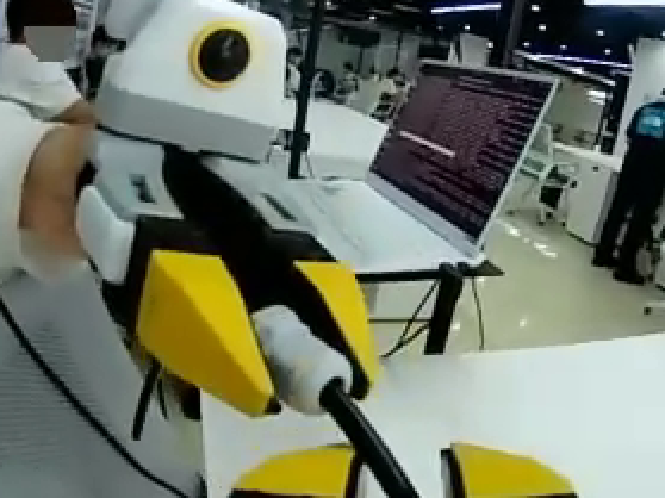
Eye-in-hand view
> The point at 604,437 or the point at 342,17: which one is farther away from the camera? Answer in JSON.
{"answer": "point at 342,17"}
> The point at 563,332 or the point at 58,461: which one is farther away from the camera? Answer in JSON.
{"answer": "point at 563,332"}
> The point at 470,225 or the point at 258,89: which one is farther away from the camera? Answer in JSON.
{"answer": "point at 470,225"}
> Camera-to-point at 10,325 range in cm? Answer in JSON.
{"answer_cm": 23.5}
